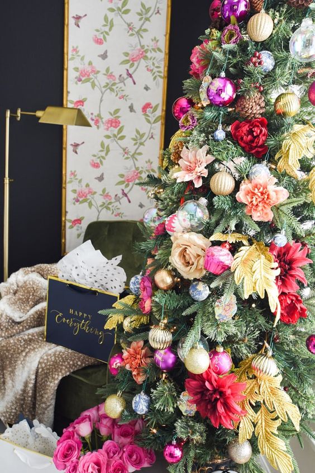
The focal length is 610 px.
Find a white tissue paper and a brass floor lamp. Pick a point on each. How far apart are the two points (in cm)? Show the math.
White tissue paper: at (92, 269), depth ≈ 240.2 cm
Brass floor lamp: at (43, 118), depth ≈ 289.9 cm
Gap in the image plane ≈ 74.9 cm
Depth gap = 289.9 − 240.2 = 49.7 cm
Distance = √(gap in the image plane² + depth gap²) = √(74.9² + 49.7²) = 89.9 cm
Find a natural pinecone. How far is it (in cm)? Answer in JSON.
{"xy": [251, 106], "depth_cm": 156.8}
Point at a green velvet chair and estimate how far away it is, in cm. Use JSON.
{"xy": [95, 376], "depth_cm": 244.1}
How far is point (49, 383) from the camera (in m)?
2.450
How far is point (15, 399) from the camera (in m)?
2.522
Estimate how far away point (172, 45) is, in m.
3.356
